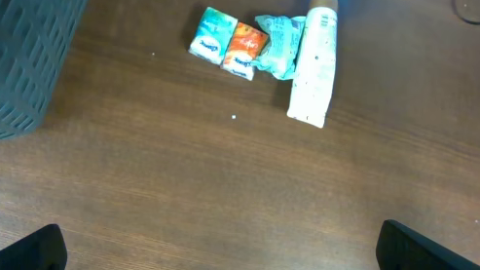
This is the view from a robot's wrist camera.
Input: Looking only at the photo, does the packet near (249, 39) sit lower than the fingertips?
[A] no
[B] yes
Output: [A] no
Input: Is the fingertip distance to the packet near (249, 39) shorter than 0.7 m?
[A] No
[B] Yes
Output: [B] Yes
